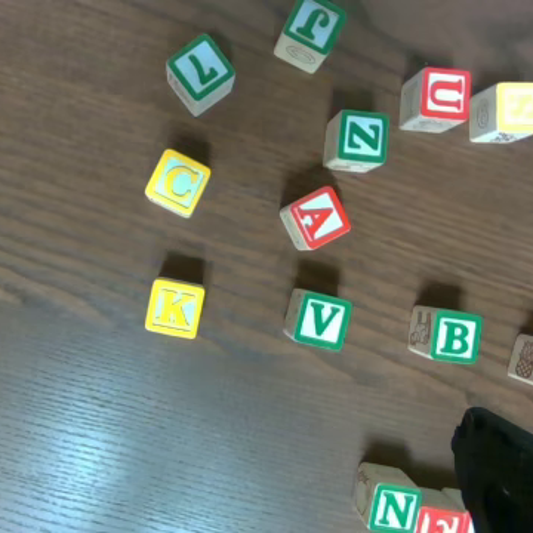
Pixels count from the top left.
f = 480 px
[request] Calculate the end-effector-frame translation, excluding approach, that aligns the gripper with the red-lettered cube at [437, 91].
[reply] 5.2 inches right and 1.6 inches up should do it.
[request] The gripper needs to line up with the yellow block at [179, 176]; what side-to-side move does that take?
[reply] My estimate is 0.9 inches left.
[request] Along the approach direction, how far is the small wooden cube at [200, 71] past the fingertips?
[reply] Looks like 8.9 inches.
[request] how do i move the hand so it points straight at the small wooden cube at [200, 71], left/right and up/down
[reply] That's 0.4 inches left and 2.0 inches up.
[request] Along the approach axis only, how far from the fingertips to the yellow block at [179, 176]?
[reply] 7.9 inches from the fingertips.
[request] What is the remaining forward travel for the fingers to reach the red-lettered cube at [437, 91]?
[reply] 9.2 inches more.
